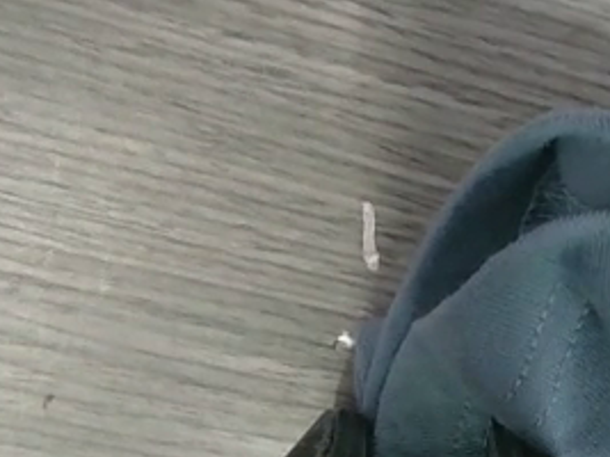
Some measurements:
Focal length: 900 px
In this picture, how far from the camera is point (277, 311)?
=> It's roughly 14.4 cm from the lens.
Estimate depth: point (574, 199).
=> Depth: 13.5 cm.
What's the depth to point (515, 5)?
=> About 12.8 cm.
Let me check the distance from point (279, 268) to point (574, 199).
=> Looks like 4.7 cm.
Less than 20 cm from the camera: is that where point (380, 110) is? Return a boolean.
=> true
What depth does the camera see point (572, 71) at?
=> 13.0 cm.
Does the gap between the lens and point (279, 268) exceed 8 cm? Return a boolean.
=> true
